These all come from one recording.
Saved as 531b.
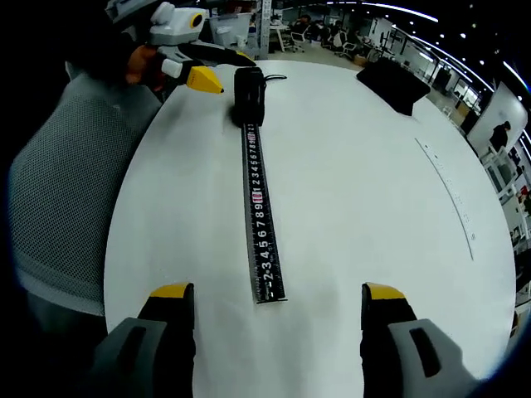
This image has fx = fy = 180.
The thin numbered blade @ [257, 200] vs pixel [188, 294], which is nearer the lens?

Pixel [188, 294].

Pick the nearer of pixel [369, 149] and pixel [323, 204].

Pixel [323, 204].

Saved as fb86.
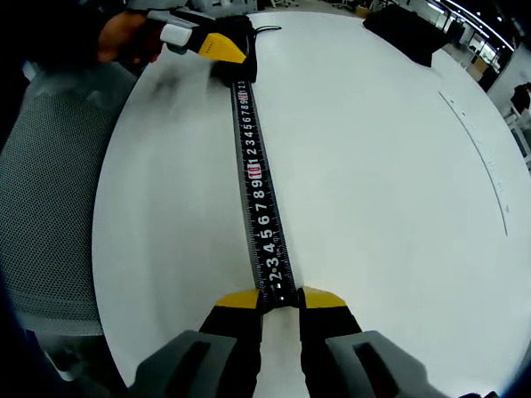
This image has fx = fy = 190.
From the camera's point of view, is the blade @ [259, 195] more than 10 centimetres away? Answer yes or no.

Yes.

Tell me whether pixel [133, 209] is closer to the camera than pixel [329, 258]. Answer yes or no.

No.

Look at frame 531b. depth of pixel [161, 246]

16.1 centimetres.

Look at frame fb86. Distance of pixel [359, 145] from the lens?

16.4 centimetres.

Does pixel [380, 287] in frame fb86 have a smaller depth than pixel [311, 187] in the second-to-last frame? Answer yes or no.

Yes.

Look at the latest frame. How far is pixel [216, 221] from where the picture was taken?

14.8 centimetres.

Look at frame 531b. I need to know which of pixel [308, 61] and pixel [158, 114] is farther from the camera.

Pixel [308, 61].

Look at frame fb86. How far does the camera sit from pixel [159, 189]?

16.2 centimetres.

